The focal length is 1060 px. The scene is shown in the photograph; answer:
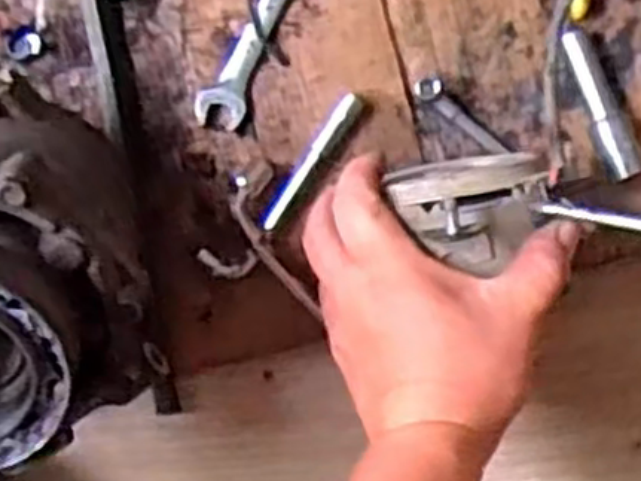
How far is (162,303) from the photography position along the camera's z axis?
0.577 meters

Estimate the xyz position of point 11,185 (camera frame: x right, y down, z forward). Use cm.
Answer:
(-11.8, -2.1, 40.7)

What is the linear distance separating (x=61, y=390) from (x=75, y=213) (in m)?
0.074

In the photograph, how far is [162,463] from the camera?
586mm

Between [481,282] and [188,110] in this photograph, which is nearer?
[481,282]

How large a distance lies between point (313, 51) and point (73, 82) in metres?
0.131

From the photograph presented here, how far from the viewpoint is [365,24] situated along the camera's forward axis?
566 millimetres

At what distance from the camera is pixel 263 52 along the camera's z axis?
56.9 cm

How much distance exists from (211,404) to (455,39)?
23.7 cm

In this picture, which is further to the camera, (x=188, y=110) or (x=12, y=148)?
(x=188, y=110)

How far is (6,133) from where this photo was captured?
46.2 cm

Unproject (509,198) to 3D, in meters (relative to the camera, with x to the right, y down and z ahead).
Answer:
(0.083, -0.018, 0.468)

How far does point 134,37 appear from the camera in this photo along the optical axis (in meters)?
0.575

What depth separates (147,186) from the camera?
579mm

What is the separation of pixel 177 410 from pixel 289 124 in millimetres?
168

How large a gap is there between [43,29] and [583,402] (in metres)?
0.354

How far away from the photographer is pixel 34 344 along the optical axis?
1.312 ft

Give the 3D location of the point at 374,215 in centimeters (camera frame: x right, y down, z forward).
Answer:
(2.3, -1.1, 46.3)

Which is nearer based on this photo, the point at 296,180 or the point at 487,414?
the point at 487,414

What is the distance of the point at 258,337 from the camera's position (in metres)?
0.584

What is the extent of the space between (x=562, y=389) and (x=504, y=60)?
0.582 ft
